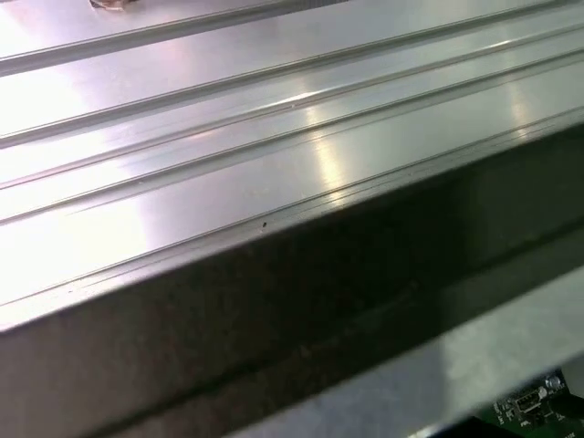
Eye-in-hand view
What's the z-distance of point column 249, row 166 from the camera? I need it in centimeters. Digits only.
20.9
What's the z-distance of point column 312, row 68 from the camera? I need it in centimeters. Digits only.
21.5
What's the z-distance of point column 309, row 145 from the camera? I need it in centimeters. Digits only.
21.7
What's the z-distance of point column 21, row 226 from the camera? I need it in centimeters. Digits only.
18.4
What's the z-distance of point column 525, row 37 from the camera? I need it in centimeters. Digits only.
24.6
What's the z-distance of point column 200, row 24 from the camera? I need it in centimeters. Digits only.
20.6
